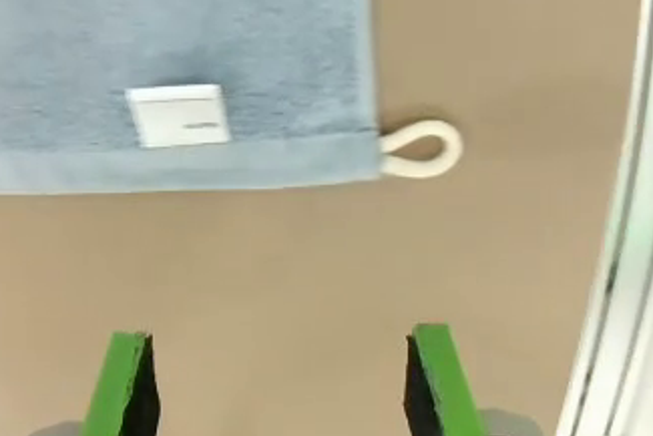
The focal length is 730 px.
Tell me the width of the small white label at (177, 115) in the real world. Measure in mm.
Roughly 22 millimetres.
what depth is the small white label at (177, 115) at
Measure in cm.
Roughly 26.8 centimetres.
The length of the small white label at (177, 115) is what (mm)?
Roughly 35 millimetres.
